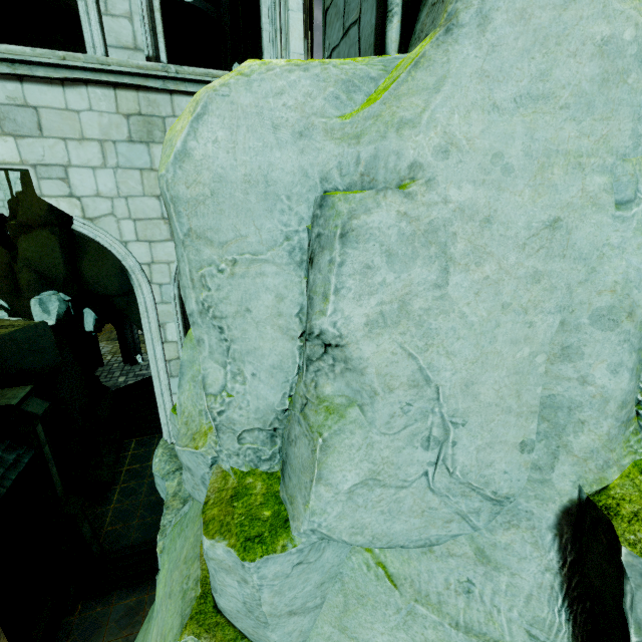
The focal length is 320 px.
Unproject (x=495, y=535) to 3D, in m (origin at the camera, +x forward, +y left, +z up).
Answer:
(2.06, -1.12, -1.38)

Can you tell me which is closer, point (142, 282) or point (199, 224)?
point (199, 224)

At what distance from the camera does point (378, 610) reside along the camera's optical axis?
233 centimetres

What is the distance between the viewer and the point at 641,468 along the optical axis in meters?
1.77

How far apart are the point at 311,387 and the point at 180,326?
5461mm

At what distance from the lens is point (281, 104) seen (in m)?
1.79

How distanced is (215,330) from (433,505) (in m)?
1.83

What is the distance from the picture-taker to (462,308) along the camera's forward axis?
69.6 inches

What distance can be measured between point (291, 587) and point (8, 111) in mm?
7364

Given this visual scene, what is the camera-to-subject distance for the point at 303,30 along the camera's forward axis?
555 centimetres

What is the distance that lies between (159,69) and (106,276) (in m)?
15.0

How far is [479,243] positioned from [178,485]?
697 cm

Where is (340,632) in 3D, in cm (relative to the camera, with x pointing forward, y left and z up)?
(244, -15, -237)

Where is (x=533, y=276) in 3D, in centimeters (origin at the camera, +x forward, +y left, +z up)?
(174, -115, 24)

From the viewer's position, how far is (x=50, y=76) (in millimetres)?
4879

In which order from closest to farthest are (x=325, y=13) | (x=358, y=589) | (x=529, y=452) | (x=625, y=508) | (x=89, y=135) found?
(x=625, y=508) < (x=529, y=452) < (x=358, y=589) < (x=325, y=13) < (x=89, y=135)

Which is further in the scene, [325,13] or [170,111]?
[170,111]

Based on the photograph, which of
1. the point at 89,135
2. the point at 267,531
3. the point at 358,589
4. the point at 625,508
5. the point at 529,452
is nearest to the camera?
the point at 625,508

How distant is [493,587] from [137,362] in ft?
92.3

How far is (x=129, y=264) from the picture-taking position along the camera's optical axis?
609cm

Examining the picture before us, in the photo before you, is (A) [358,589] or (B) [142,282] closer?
(A) [358,589]

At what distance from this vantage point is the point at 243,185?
188 centimetres

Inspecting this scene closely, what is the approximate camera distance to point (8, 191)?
16484 mm
